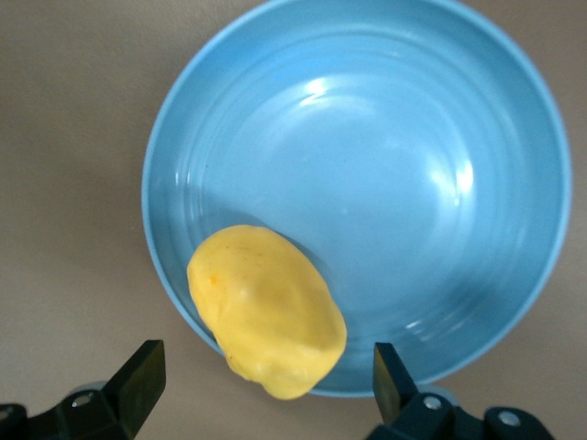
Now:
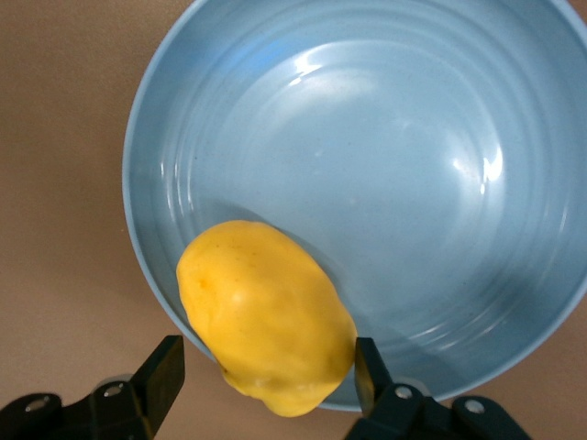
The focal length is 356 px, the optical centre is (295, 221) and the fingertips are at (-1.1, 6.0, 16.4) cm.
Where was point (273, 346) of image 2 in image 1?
[274, 336]
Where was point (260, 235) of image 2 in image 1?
[264, 238]
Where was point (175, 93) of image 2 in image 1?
[193, 108]
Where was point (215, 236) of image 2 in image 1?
[224, 238]
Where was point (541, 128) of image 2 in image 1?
[506, 157]
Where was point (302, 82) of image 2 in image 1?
[306, 104]
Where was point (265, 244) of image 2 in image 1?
[269, 246]
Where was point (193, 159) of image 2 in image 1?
[205, 167]
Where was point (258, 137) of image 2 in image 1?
[264, 150]
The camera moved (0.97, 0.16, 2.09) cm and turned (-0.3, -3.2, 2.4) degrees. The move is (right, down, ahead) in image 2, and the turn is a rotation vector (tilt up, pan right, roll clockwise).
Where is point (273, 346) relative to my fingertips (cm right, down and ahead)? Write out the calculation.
In image 1: (274, 336)
Lens distortion: small
Corrected for the turn = (274, 336) rotated by (0.3, 3.2, -2.4) degrees = (299, 334)
Shift in x = 299 - 273 = 26 px
Pixels from centre = 299 - 295 = 4 px
Depth = (focal length * move right - pixels from centre * move ahead) / shift = (356 * 0.97 - 4 * 2.09) / 26 = (345.32 - 8.36) / 26 = 336.96 / 26 = 13.0 cm
Right of the camera = (x - centre x) * depth / focal length = (273 - 295) * 13.0 / 356 = -0.8 cm
Down from the camera = (y - centre y) * depth / focal length = (346 - 221) * 13.0 / 356 = 4.6 cm
From the fingertips = (right, down, depth) - fingertips = (-0.8, 4.6, 13.0) - (-1.1, 6.0, 16.4) = (0.3, -1.4, -3.4) cm
Between the fingers? maybe
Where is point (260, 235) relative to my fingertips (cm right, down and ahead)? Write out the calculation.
In image 1: (264, 238)
Lens distortion: small
Corrected for the turn = (264, 238) rotated by (0.3, 3.2, -2.4) degrees = (285, 237)
Shift in x = 285 - 260 = 25 px
Pixels from centre = 285 - 295 = -10 px
Depth = (focal length * move right - pixels from centre * move ahead) / shift = (356 * 0.97 - (-10) * 2.09) / 25 = (345.32 - (-20.9)) / 25 = 366.22 / 25 = 14.6 cm
Right of the camera = (x - centre x) * depth / focal length = (260 - 295) * 14.6 / 356 = -1.4 cm
Down from the camera = (y - centre y) * depth / focal length = (235 - 221) * 14.6 / 356 = 0.6 cm
From the fingertips = (right, down, depth) - fingertips = (-1.4, 0.6, 14.6) - (-1.1, 6.0, 16.4) = (-0.3, -5.4, -1.8) cm
Between the fingers? no
